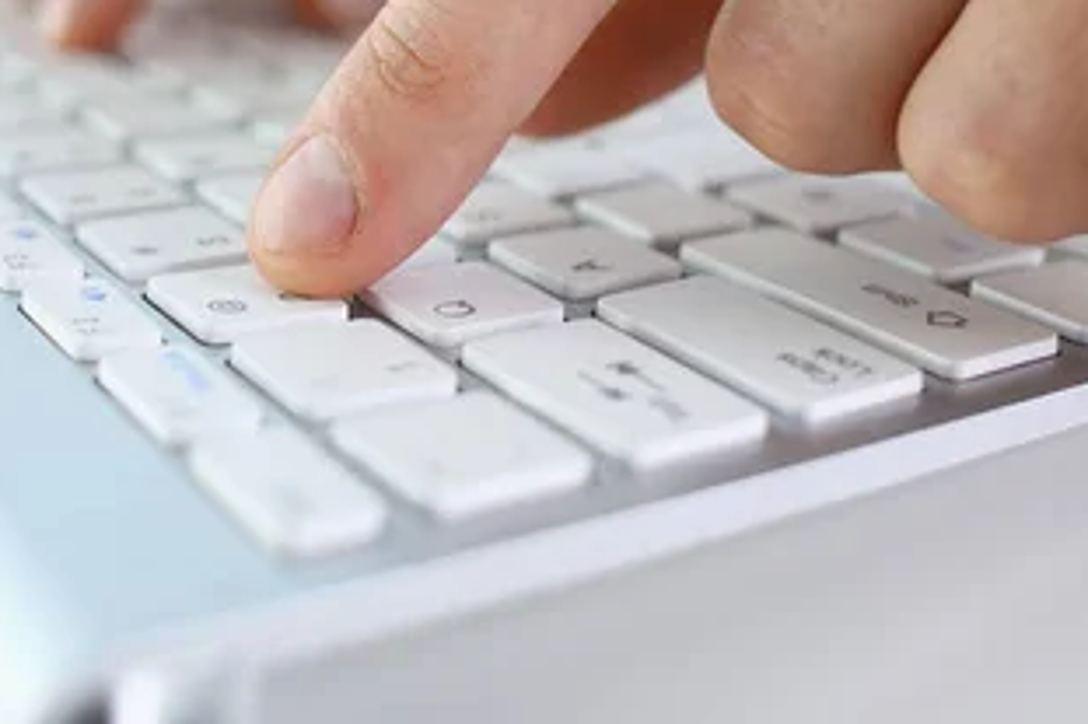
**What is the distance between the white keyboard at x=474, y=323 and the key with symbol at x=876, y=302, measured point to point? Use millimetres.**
distance from the white keyboard at x=474, y=323 to the key with symbol at x=876, y=302 is roughly 37 mm

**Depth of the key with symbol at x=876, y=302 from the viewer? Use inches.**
Measured from the camera, the key with symbol at x=876, y=302 is 9.5 in away.

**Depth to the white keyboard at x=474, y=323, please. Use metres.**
The white keyboard at x=474, y=323 lies at roughly 0.235 m from the camera.

